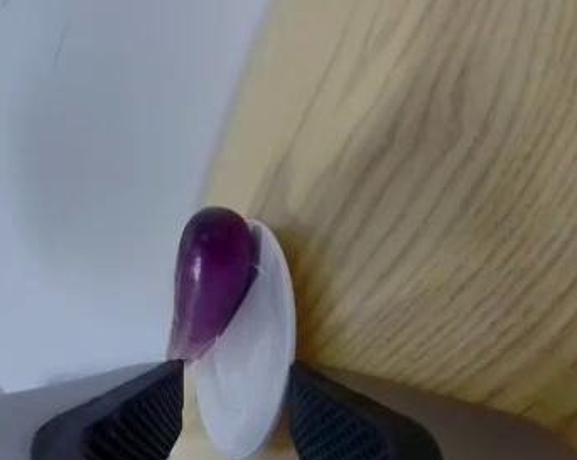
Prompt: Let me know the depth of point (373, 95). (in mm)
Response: 108 mm

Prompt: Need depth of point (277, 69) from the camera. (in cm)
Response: 20.7 cm

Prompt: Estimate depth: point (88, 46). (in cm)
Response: 21.1 cm

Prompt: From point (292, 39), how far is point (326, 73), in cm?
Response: 8.5 cm

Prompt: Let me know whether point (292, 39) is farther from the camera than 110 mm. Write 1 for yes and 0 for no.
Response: 1

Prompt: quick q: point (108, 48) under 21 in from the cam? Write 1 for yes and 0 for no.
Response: 1

